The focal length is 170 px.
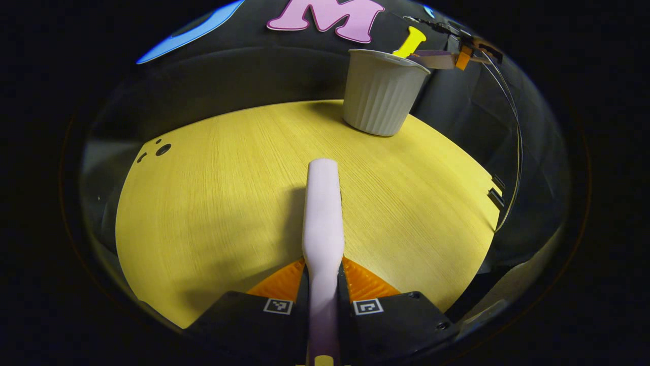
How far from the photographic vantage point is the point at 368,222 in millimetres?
212

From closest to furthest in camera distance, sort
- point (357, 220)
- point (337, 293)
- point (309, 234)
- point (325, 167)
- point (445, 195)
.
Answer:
point (337, 293), point (309, 234), point (325, 167), point (357, 220), point (445, 195)

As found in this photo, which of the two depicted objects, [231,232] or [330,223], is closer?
[330,223]

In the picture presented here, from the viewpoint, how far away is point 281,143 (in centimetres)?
30.0

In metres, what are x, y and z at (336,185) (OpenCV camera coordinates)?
(0.013, -0.002, 0.158)

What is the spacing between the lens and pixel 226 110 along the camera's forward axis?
0.354 m

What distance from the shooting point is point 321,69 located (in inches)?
14.12

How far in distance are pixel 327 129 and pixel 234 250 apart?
332 mm

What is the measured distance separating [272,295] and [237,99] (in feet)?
1.597

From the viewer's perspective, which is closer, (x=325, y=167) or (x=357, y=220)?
(x=325, y=167)

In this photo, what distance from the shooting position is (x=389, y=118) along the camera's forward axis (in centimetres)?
33.1

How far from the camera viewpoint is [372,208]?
9.03 inches

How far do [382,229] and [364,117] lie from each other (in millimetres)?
283

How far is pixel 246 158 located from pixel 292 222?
0.159m

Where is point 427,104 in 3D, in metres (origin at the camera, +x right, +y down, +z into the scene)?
(0.567, -0.514, 0.649)

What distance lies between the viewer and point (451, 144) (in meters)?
0.477

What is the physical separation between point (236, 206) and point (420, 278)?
275mm

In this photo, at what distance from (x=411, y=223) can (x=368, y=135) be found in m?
0.256

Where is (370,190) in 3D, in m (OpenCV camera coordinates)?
(0.074, 0.005, 0.253)

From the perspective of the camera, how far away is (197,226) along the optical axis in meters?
0.164

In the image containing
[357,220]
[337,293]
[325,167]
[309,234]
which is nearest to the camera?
[337,293]

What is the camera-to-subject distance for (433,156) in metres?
0.368

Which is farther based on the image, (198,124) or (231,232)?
(198,124)
